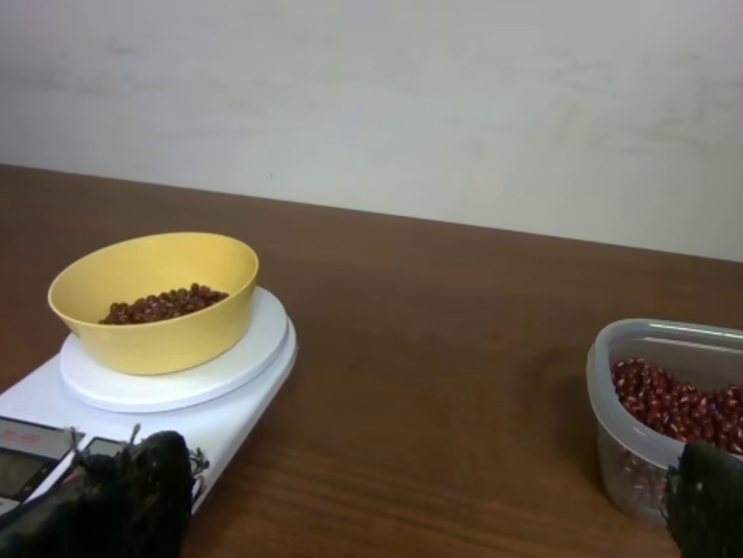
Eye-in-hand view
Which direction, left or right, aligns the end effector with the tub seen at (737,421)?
right
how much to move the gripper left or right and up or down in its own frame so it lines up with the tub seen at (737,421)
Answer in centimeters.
right by 17.7 / down by 13.0
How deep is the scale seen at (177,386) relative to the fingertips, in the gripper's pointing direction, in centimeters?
17.4
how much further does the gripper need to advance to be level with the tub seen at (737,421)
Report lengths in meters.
0.165
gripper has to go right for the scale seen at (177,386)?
Nope
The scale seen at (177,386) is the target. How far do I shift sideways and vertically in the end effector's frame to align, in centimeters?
left by 15.6 / down by 11.3
